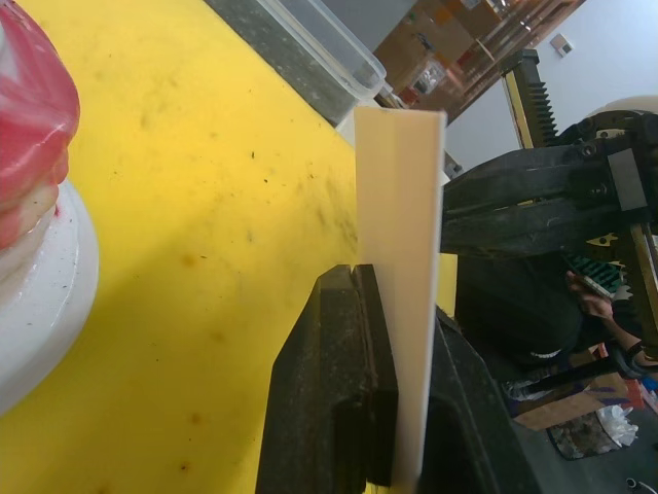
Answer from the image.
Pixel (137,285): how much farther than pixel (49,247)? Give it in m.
approx. 0.03 m

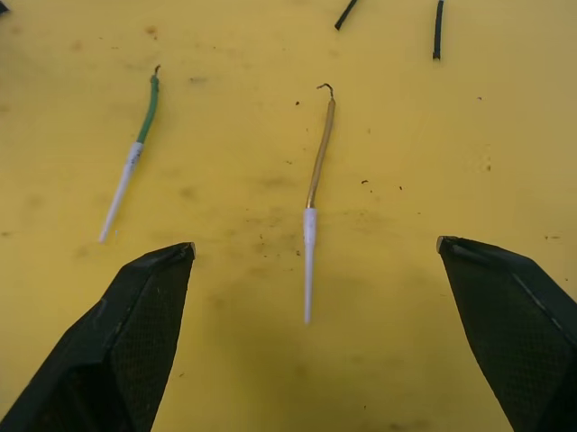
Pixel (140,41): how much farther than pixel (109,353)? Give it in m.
approx. 0.12 m

